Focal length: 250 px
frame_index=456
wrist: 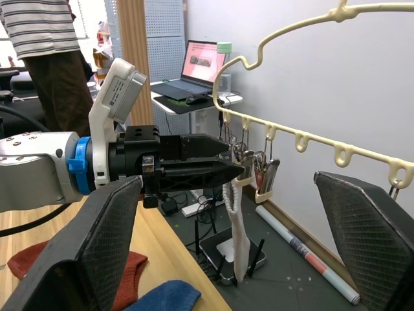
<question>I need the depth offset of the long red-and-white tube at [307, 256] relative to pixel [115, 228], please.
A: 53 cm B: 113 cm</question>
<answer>B</answer>
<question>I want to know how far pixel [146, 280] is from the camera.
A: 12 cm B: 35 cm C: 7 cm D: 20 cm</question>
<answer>B</answer>
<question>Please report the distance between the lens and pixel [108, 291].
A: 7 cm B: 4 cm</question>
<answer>A</answer>
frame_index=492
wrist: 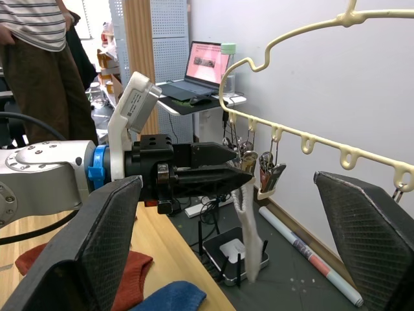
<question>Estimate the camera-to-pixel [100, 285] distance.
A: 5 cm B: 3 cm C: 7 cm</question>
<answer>C</answer>
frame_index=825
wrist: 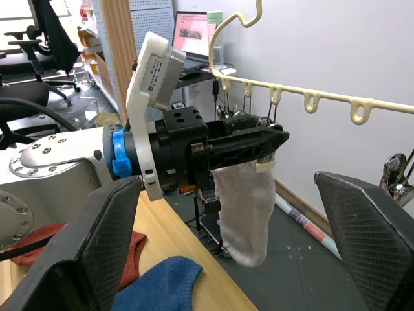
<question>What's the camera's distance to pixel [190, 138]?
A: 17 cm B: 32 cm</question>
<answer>A</answer>
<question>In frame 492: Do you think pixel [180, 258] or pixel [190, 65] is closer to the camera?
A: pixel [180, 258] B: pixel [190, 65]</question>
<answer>A</answer>
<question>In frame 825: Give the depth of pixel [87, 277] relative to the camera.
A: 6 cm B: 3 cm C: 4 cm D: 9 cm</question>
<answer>A</answer>
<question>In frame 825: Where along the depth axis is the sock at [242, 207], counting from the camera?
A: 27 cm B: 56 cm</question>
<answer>A</answer>
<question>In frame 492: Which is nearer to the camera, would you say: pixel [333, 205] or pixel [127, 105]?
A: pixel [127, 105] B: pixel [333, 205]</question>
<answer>B</answer>
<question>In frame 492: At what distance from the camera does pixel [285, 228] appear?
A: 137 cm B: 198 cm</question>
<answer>A</answer>
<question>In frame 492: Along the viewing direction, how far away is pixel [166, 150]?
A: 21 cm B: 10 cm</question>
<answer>A</answer>
